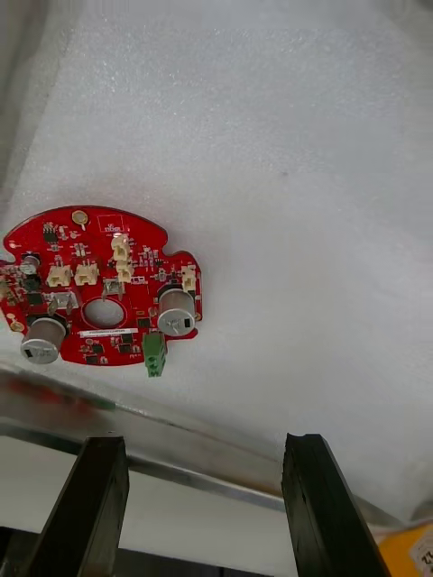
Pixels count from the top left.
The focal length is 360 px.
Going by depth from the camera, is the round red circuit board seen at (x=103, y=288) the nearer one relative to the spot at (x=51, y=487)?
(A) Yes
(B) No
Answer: (A) Yes
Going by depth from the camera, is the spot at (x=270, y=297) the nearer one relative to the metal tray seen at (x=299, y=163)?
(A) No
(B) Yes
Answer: (A) No
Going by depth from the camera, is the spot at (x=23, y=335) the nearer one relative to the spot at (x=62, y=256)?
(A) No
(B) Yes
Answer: (A) No
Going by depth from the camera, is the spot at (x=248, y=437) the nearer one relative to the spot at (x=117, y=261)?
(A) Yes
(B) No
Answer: (B) No
